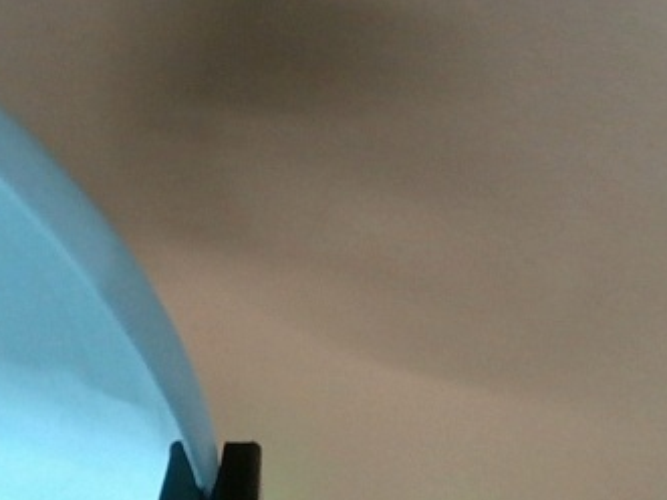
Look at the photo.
Which object lies further away from the lens, pixel (95, 232) or pixel (442, 37)? Tell me briefly. It would be pixel (442, 37).
Who's closer to the camera, pixel (653, 388) or pixel (365, 25)? Tell me briefly. Pretty sure it's pixel (365, 25).
Of pixel (383, 380) and pixel (385, 257), which sits deeper in the scene? Tell me briefly. Probably pixel (383, 380).
quick q: pixel (496, 345) under 200 mm from the cam? Yes or no? no
How far is pixel (496, 345) away from pixel (653, 388)? Tell me briefly. ~64 mm
How much distance lies between pixel (385, 257) and pixel (383, 380), point to point? Tell me briefly. Roughly 77 mm in a straight line.
how far between pixel (442, 37) and pixel (95, 232)
Tell me briefly. approx 154 mm
